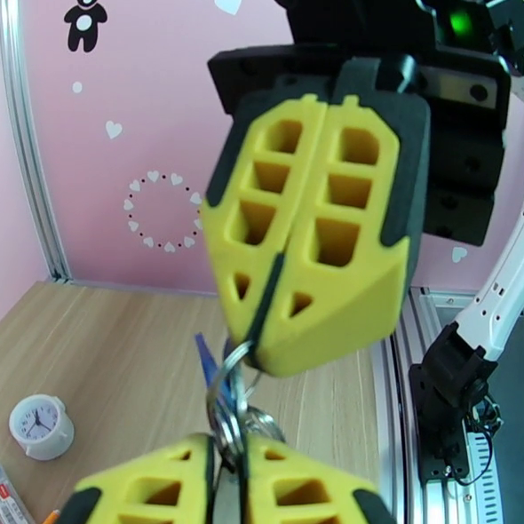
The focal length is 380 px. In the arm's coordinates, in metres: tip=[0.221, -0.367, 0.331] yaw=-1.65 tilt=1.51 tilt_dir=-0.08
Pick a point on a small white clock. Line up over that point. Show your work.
Small white clock: pixel (40, 423)
Going straight down, the gripper lands at: (234, 446)
Offset right in the image ≈ -0.272 m
Offset up in the image ≈ 0.195 m
Image right, in the arm's axes = (cos(yaw), sin(yaw)) = (cos(-1.65), sin(-1.65)) = (-0.079, -0.997)
Image up, in the arm's axes = (-sin(yaw), cos(yaw)) = (0.997, -0.079)
Move = offset right * image right + offset up * image up = -0.272 * (-0.079, -0.997) + 0.195 * (0.997, -0.079) = (0.216, 0.256) m
Goal = tip + move = (0.221, -0.367) + (0.216, 0.256) = (0.437, -0.111) m
Length of the move = sqrt(0.216^2 + 0.256^2) = 0.335 m
Lined up already (within 0.02 m)? 0.335 >= 0.02, so no
